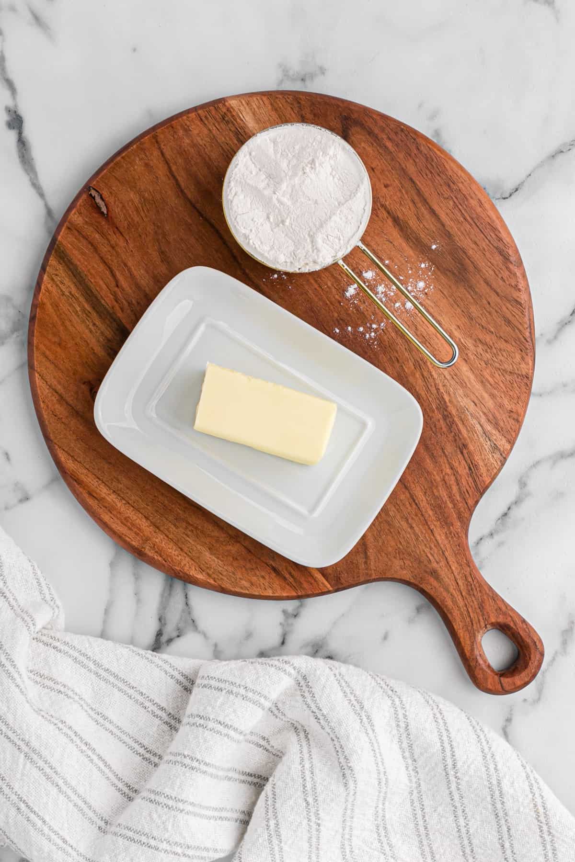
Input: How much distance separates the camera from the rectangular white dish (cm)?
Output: Roughly 51.1 centimetres from the viewpoint.
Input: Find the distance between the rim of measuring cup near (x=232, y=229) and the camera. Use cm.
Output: 47.5 centimetres, roughly.
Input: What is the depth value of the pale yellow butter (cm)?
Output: Estimated at 48.5 centimetres.
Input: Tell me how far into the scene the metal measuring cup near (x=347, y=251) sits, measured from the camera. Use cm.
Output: 47.8 centimetres or so.
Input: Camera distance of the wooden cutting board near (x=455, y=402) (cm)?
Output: It's about 51.1 centimetres away.
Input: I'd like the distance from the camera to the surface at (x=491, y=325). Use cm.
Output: It's roughly 51.1 centimetres from the lens.
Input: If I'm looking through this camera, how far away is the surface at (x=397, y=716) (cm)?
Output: 50.6 centimetres, roughly.
